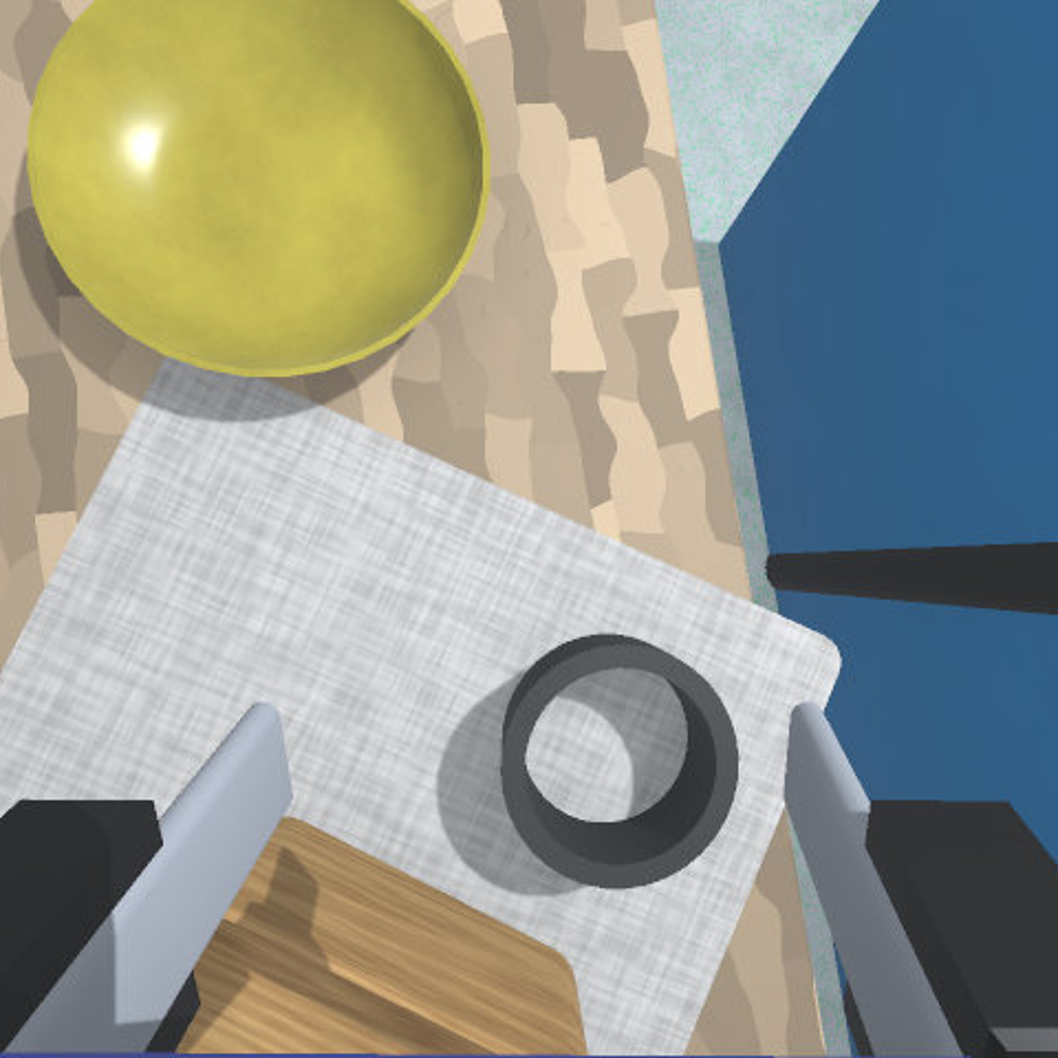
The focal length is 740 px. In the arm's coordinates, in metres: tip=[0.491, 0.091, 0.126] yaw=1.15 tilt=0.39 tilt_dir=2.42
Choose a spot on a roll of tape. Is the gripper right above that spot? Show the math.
Roll of tape: at (655, 827)
Going straight down, the gripper lands at: (517, 628)
Offset right in the image ≈ 0.059 m
Offset up in the image ≈ -0.083 m
Image right, in the arm's axes = (cos(yaw), sin(yaw)) = (cos(1.15), sin(1.15)) = (0.408, 0.913)
Image up, in the arm's axes = (-sin(yaw), cos(yaw)) = (-0.913, 0.408)
Move = offset right × image right + offset up × image up = 0.059 × (0.408, 0.913) + (-0.083) × (-0.913, 0.408) = (0.100, 0.020) m
New position = tip + move = (0.491, 0.091) + (0.100, 0.020) = (0.591, 0.111) m
Length of the move = √(0.100² + 0.020²) = 0.102 m
Lined up (within 0.02 m)? 0.102 ≥ 0.02, so no
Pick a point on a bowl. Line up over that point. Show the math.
Bowl: at (258, 175)
Going straight down, the gripper lands at: (517, 628)
Offset right in the image ≈ -0.115 m
Offset up in the image ≈ 0.201 m
Image right, in the arm's axes = (cos(yaw), sin(yaw)) = (cos(1.15), sin(1.15)) = (0.408, 0.913)
Image up, in the arm's axes = (-sin(yaw), cos(yaw)) = (-0.913, 0.408)
Move = offset right × image right + offset up × image up = -0.115 × (0.408, 0.913) + 0.201 × (-0.913, 0.408) = (-0.230, -0.023) m
New position = tip + move = (0.491, 0.091) + (-0.230, -0.023) = (0.261, 0.068) m
Length of the move = √((-0.230)² + (-0.023)²) = 0.231 m
Lined up before moving (within 0.02 m)? 0.231 ≥ 0.02, so no
